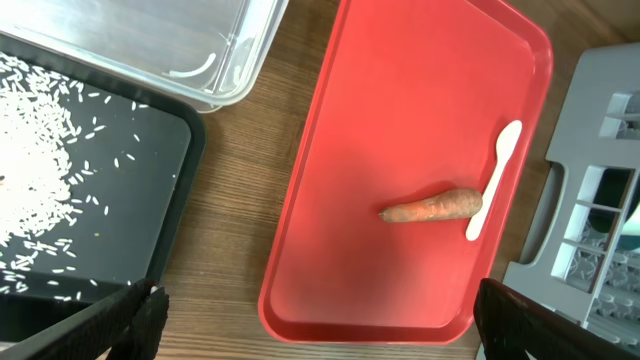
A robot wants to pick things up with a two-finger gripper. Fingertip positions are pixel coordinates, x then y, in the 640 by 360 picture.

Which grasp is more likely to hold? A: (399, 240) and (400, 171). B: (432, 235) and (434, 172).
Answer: B

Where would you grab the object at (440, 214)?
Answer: [[424, 226], [427, 184]]

